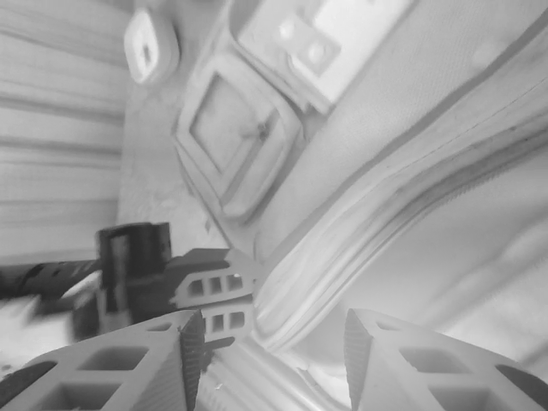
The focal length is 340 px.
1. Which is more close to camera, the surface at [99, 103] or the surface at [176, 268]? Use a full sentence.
Between the surface at [99, 103] and the surface at [176, 268], the one that comes first in depth is the surface at [176, 268].
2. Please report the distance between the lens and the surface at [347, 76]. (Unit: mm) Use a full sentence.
The scene depth at the surface at [347, 76] is 228 millimeters.
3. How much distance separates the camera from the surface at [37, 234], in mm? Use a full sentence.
As far as I can tell, the surface at [37, 234] is 652 millimeters from the camera.
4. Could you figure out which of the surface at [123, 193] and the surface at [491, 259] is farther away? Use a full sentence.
Between the surface at [123, 193] and the surface at [491, 259], the object deeper in the scene is the surface at [123, 193].
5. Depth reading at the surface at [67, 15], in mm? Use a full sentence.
As far as I can tell, the surface at [67, 15] is 594 millimeters from the camera.
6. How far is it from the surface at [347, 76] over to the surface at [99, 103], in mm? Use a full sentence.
Taking depth into account, the surface at [347, 76] and the surface at [99, 103] are 600 millimeters apart.
